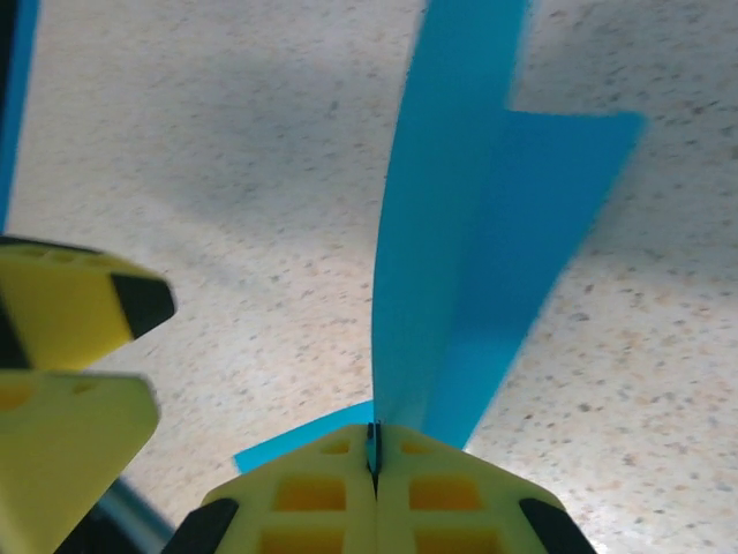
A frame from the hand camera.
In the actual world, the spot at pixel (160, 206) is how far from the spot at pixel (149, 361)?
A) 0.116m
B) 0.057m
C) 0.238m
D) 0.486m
A
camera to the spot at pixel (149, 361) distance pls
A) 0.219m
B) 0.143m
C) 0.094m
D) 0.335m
D
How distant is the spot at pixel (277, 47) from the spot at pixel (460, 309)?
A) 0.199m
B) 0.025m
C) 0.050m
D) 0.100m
A
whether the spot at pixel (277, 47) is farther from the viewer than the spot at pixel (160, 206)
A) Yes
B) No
B
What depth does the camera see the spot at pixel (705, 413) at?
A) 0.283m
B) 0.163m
B
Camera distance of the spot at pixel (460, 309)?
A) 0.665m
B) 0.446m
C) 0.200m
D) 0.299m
C
